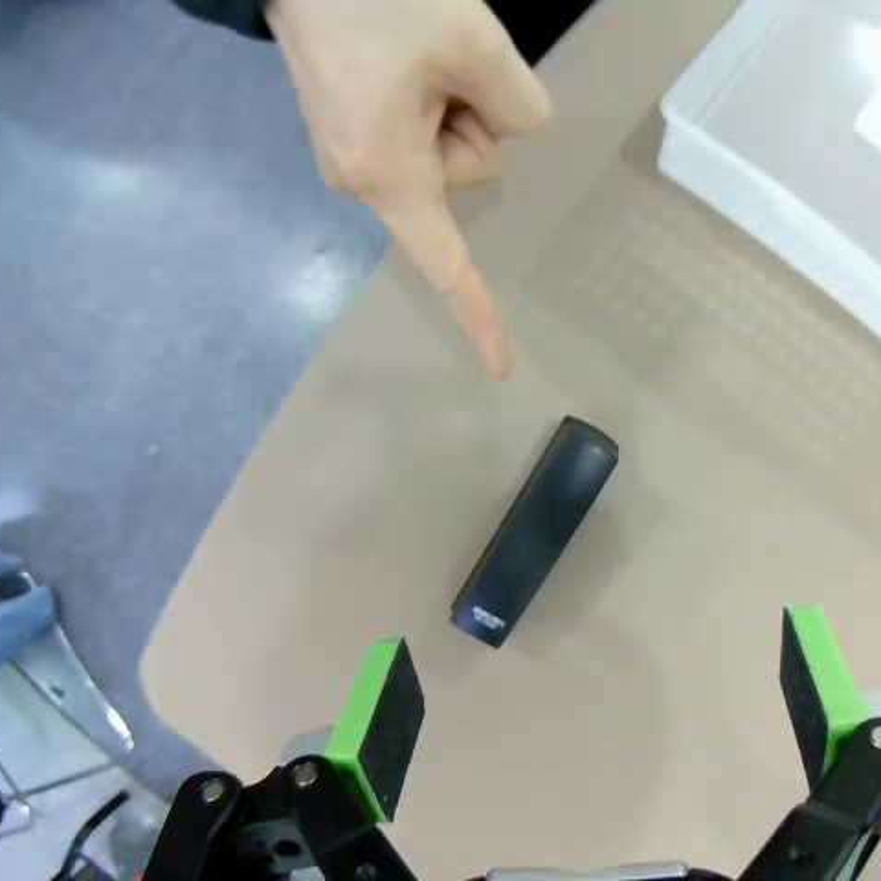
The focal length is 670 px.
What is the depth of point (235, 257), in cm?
123.4
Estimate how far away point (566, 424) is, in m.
0.301
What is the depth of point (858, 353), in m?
0.349
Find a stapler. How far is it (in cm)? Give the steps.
Position in the image: (535, 533)
Endpoints: (473, 635), (595, 431)
Apparent span = √((595 - 473)² + (635 - 431)²) = 238 px
Actual span ≈ 11.3 cm
Distance = focal length × actual span / apparent span = 670 × 11.3 / 238 = 31.8 cm
